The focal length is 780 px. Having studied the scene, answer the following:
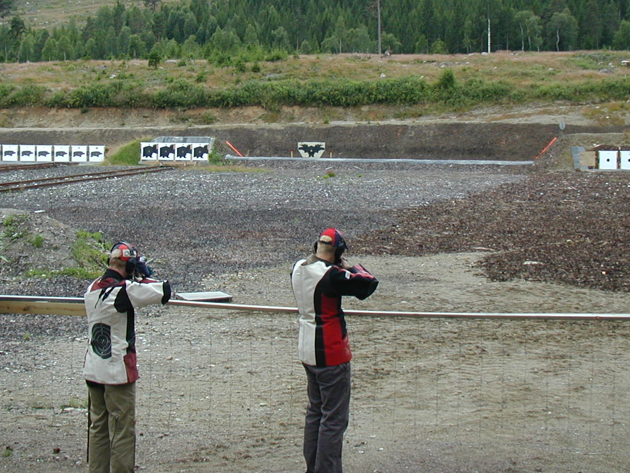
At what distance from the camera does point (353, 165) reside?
148ft

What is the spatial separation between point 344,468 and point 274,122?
59.7m

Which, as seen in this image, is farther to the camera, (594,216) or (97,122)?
(97,122)

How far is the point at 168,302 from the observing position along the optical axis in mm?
5594

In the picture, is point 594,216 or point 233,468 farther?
point 594,216

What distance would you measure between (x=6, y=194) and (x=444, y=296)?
1996 centimetres

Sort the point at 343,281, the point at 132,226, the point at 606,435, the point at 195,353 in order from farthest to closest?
the point at 132,226, the point at 195,353, the point at 606,435, the point at 343,281

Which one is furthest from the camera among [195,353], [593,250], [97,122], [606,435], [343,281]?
[97,122]

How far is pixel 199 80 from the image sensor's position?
237ft

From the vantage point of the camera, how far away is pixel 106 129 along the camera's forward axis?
189ft

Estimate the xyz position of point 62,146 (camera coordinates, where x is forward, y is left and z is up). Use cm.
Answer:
(5268, 1732, 620)

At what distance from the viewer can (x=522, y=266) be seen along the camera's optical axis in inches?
600

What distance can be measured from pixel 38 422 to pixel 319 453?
9.73 ft

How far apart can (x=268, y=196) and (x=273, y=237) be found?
920cm

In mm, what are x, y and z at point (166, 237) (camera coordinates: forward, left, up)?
(18709, 3582, -32)

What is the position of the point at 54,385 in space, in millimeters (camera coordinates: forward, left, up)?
(8060, 2709, -1544)

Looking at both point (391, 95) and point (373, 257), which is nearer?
point (373, 257)

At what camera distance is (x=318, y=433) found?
542 centimetres

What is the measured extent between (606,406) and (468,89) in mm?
59973

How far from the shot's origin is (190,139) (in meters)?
51.6

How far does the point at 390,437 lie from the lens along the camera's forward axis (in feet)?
21.7

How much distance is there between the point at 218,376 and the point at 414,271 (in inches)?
292

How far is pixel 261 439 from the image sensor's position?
6586 mm
